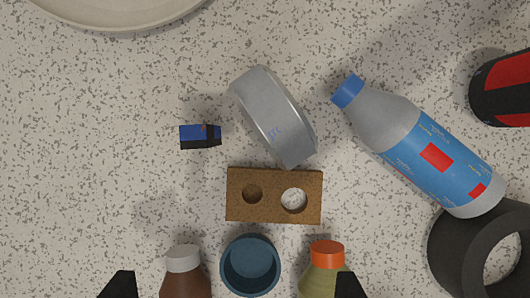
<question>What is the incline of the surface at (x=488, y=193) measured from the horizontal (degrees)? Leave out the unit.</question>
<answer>0</answer>
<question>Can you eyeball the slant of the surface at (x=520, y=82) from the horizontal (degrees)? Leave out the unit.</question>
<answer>90</answer>
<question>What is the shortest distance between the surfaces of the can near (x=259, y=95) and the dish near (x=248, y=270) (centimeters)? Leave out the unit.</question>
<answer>7</answer>
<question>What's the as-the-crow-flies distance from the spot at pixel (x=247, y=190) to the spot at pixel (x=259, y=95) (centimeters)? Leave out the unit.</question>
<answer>12</answer>
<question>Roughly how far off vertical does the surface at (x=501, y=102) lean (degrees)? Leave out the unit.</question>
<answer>0</answer>
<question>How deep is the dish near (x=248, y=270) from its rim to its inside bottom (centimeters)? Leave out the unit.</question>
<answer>2</answer>
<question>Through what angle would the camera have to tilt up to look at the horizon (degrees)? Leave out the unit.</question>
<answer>87</answer>
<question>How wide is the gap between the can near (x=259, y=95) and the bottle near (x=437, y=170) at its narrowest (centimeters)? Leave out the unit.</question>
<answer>3</answer>
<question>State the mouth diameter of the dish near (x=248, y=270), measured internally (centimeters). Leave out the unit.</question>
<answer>5</answer>
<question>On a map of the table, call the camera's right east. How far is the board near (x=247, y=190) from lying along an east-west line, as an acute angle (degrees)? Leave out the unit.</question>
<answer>3</answer>
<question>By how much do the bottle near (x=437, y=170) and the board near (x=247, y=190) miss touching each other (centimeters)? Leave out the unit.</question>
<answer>4</answer>
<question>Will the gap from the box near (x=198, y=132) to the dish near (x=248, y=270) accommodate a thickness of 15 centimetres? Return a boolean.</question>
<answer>false</answer>
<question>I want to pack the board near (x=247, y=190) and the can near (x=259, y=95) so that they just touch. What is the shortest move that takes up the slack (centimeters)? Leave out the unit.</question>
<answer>1</answer>
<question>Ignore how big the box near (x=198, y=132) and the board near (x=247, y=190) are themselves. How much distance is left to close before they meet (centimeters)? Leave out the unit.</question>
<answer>2</answer>
